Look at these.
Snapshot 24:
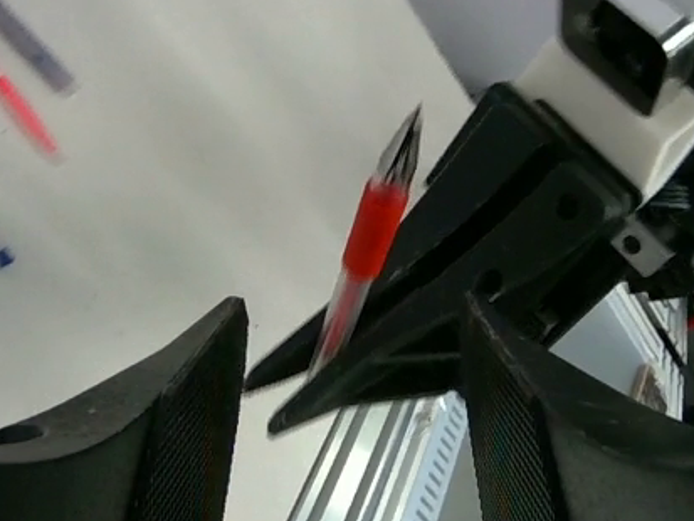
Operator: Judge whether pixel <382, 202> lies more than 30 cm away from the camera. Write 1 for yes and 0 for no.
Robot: 0
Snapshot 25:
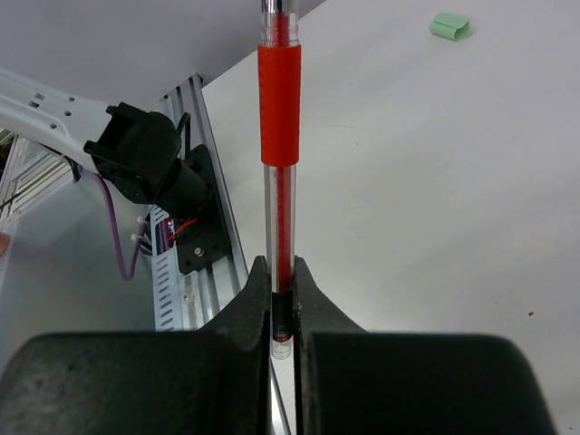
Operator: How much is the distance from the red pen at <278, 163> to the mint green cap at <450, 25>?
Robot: About 41.2 cm
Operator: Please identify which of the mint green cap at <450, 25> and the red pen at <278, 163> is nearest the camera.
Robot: The red pen
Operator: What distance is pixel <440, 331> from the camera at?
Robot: About 27.2 cm
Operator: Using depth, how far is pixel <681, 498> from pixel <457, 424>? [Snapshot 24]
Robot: About 55.4 cm
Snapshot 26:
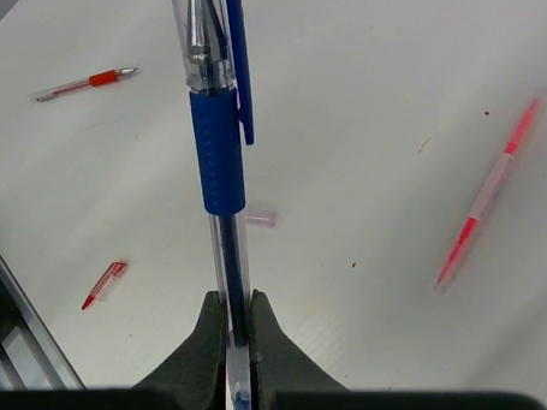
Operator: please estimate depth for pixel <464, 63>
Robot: About 35.1 cm
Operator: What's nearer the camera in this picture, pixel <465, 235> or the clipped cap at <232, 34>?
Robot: The clipped cap at <232, 34>
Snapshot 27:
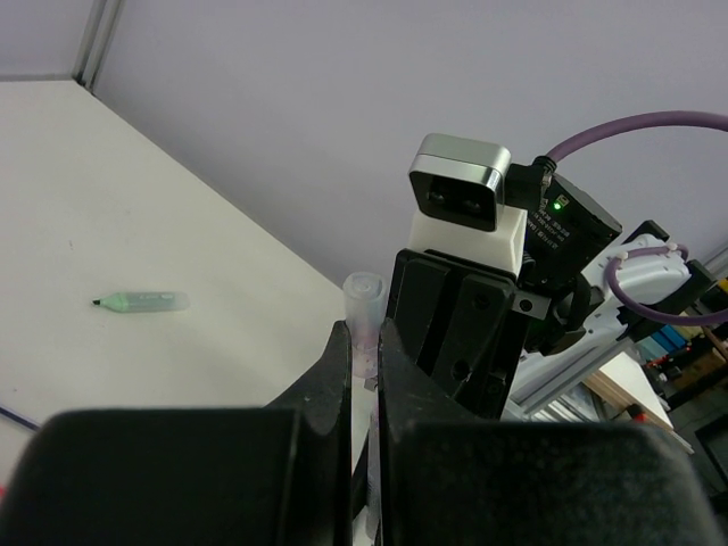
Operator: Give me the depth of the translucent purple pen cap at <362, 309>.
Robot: About 13.2 cm
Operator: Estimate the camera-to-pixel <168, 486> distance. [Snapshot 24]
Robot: About 9.1 cm
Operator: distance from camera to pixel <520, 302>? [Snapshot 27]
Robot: About 21.8 cm
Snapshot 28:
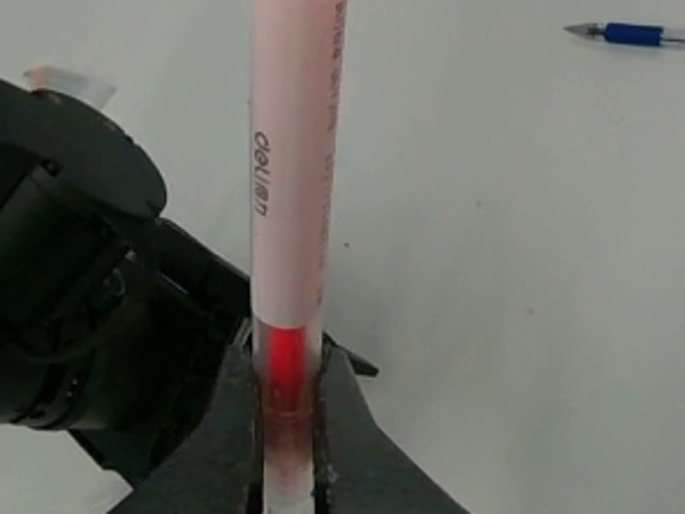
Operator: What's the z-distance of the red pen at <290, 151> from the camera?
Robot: About 10.0 cm
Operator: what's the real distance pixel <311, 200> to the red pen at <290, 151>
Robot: About 0.8 cm
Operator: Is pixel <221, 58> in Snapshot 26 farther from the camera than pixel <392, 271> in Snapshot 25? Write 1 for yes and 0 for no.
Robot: 0
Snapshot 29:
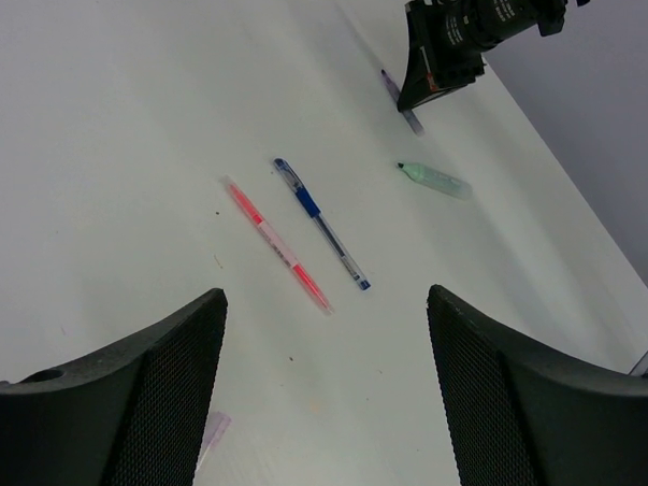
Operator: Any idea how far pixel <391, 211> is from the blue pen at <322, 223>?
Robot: About 9.0 cm
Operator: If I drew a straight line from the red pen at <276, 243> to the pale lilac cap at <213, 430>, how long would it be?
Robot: About 15.6 cm
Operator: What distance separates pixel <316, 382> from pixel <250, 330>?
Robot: About 6.6 cm
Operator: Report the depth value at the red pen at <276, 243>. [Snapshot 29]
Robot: About 36.9 cm
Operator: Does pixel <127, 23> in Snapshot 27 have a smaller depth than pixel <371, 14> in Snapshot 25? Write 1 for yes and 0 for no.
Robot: 0
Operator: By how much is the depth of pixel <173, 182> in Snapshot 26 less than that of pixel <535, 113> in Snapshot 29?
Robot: 33.6 cm
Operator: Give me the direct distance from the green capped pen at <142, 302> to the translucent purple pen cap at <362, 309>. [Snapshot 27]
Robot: About 44.9 cm
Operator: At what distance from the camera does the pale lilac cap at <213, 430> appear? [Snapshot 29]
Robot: About 28.8 cm
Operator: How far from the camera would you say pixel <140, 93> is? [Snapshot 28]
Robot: About 64.7 cm
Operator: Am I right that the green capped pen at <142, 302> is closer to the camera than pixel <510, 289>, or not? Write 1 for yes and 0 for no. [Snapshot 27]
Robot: 0
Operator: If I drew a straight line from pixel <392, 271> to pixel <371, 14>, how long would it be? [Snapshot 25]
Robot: About 38.5 cm
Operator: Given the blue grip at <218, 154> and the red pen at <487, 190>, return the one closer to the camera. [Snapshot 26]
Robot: The blue grip
